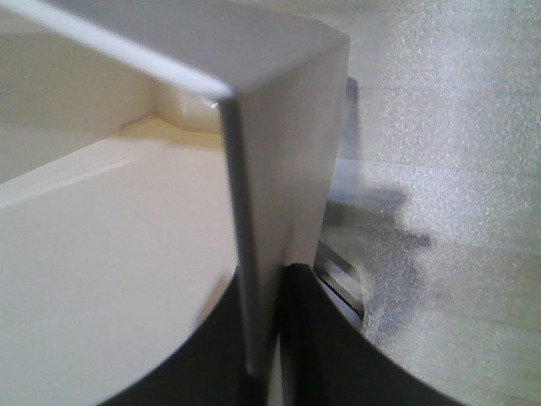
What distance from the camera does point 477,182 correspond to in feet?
2.33

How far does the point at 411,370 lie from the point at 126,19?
823 mm

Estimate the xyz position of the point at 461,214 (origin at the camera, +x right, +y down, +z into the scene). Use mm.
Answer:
(323, 45, 724)

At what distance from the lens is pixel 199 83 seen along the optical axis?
6.4cm

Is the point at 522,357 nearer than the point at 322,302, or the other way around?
the point at 322,302

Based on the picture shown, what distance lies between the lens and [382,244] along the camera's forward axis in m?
0.77

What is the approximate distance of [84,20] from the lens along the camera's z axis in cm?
6.9

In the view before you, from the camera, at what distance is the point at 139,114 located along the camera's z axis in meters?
0.53

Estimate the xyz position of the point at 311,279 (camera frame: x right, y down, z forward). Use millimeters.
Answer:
(10, 22, 103)

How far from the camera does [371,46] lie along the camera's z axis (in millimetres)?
754

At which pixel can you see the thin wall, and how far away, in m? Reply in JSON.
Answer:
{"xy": [254, 255], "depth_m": 0.082}

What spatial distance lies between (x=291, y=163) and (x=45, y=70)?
34.2 cm

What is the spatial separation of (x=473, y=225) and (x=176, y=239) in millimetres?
570

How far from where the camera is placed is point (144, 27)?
0.08 meters

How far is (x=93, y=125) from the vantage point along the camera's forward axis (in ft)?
1.51

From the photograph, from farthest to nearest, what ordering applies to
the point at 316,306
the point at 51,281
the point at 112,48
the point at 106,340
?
the point at 51,281 > the point at 106,340 > the point at 316,306 > the point at 112,48

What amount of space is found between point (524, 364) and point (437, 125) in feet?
1.39

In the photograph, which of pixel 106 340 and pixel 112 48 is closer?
pixel 112 48
